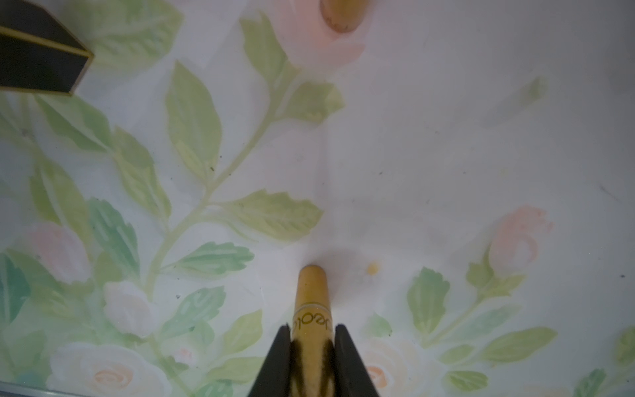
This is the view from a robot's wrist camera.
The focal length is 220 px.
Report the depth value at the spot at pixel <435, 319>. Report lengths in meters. 0.156 m
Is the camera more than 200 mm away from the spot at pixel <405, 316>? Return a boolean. false
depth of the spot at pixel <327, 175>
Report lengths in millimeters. 118 mm
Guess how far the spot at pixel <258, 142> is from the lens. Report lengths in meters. 0.112 m
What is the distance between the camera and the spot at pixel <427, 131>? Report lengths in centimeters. 11.2 cm
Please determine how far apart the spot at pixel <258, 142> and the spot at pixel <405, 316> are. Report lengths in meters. 0.143 m
